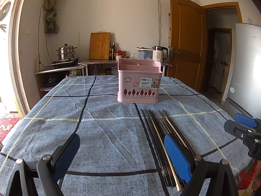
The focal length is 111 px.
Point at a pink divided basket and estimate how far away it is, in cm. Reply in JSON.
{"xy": [138, 82], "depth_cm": 34.9}
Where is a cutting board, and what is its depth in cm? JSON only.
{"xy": [99, 46], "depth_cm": 147.6}
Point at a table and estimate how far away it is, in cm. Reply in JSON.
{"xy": [87, 123], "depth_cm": 26.3}
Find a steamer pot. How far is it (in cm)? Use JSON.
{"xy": [66, 52], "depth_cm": 121.2}
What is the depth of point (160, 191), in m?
0.12
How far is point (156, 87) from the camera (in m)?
0.36
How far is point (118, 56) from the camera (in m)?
1.52
